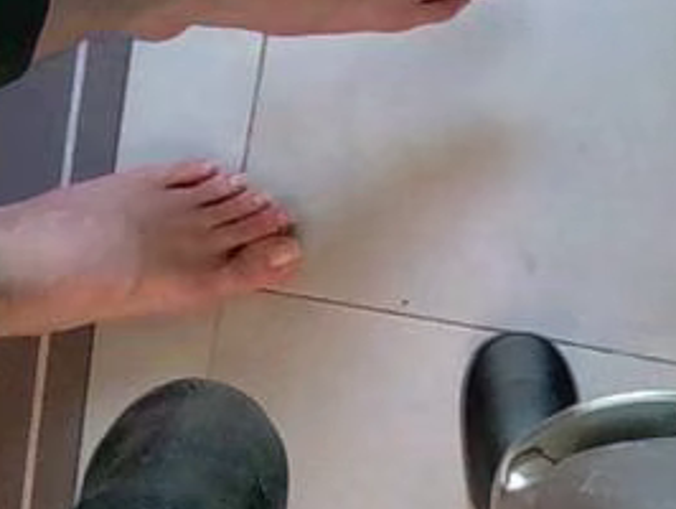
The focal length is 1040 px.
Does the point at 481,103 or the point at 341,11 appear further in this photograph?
the point at 481,103

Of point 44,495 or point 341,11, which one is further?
point 44,495

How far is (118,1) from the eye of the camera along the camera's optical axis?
1.301 feet

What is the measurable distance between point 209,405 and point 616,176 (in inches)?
21.82

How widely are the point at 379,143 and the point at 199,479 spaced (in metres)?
0.565

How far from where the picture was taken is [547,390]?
56.6 centimetres

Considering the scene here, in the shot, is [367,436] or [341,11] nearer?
[341,11]

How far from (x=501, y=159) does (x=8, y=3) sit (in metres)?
0.365

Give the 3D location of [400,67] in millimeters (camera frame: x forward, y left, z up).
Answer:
(637, -39, 112)

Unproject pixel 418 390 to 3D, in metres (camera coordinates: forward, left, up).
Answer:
(0.620, -0.049, -0.084)

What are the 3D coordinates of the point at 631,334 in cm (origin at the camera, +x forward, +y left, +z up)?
(60.3, -17.9, -4.8)

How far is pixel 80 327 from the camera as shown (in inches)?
25.19

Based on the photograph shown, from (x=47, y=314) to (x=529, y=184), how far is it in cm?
28.8

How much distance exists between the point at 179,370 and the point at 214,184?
0.376ft

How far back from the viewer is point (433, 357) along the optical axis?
62.1 centimetres

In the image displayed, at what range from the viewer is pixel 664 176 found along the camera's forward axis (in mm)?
608

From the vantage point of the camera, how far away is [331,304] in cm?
63.2

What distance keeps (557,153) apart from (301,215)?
0.161 meters

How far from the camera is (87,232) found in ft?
1.967

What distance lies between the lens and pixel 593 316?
1.995ft

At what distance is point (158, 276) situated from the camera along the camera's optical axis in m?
0.608
